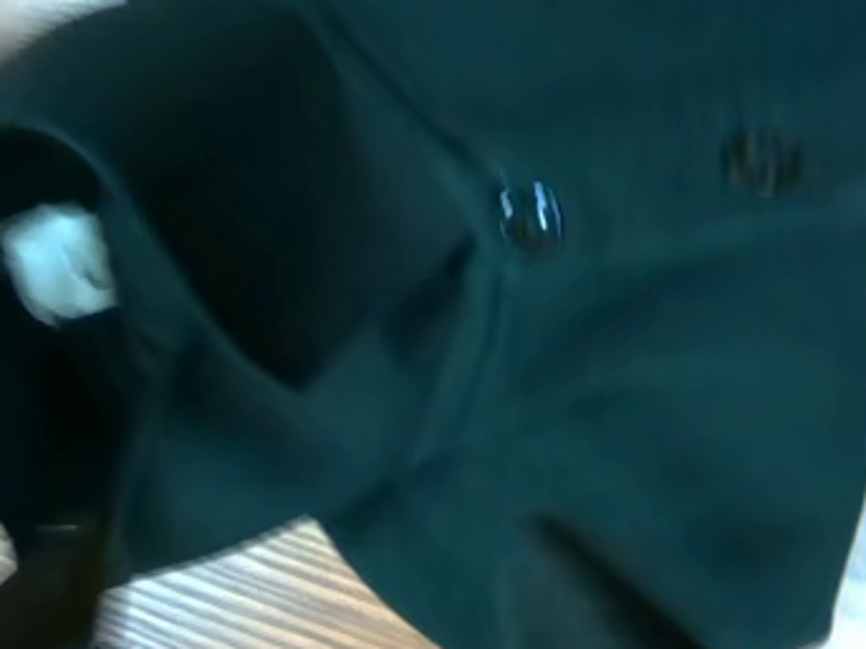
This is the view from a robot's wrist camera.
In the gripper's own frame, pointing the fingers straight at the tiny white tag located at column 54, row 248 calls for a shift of 9.0 centimeters to the left and 4.0 centimeters down.
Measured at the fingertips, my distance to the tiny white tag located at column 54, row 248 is 19.4 centimeters.
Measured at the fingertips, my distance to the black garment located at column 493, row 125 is 13.4 centimeters.
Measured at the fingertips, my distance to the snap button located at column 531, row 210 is 12.9 centimeters.
